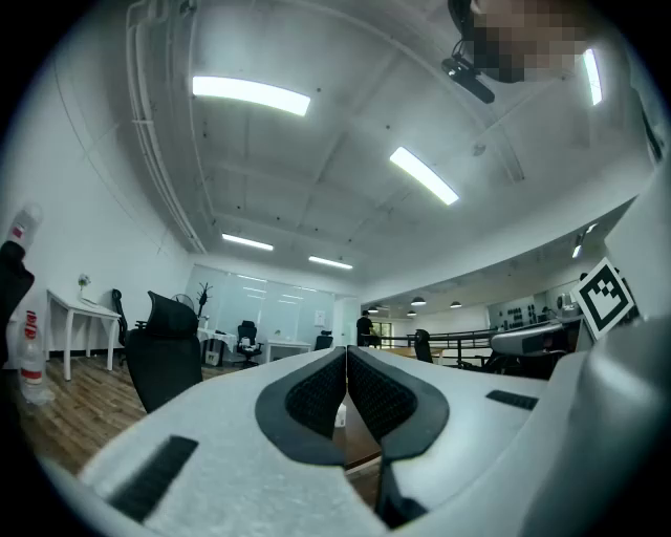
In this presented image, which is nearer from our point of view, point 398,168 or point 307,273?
point 398,168

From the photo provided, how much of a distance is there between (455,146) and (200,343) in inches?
233.96

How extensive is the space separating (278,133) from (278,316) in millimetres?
4056

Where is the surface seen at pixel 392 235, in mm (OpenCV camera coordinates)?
(1417, -911, 4226)

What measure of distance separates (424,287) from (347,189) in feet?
8.926

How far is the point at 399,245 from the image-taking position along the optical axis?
13.837ft

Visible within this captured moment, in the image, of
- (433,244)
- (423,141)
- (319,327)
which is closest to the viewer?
(423,141)

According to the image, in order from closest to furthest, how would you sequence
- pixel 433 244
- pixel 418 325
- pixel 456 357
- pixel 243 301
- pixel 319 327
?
pixel 456 357 → pixel 433 244 → pixel 243 301 → pixel 319 327 → pixel 418 325

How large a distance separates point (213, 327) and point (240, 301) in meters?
0.968

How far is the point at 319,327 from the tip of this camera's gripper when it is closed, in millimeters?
4657

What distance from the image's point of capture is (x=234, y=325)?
345.1 centimetres

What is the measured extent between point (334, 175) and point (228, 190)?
240.7 cm

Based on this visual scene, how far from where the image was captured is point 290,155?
2302 millimetres

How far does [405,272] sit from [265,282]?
3.773 m

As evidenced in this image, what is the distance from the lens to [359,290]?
5506 mm

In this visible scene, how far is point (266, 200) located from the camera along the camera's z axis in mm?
3258

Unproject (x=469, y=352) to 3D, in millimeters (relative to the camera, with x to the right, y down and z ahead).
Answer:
(2407, 1598, 2300)

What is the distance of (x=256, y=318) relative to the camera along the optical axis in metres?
3.773

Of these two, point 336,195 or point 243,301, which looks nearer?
point 336,195

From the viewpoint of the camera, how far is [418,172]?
154.7 cm

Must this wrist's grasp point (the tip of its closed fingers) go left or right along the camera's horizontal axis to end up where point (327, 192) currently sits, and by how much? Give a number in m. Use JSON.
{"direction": "left", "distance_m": 0.272}

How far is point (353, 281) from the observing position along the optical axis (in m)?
5.533

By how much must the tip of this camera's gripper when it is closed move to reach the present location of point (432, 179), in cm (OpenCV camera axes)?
(107.9, -111.2, 149.2)

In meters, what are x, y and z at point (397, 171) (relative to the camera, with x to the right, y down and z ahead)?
(0.994, -1.708, 2.456)

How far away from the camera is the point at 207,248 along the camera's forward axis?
3.680 m

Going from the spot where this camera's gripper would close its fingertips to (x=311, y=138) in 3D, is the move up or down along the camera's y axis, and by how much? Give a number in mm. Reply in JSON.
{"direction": "up", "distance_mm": 2052}
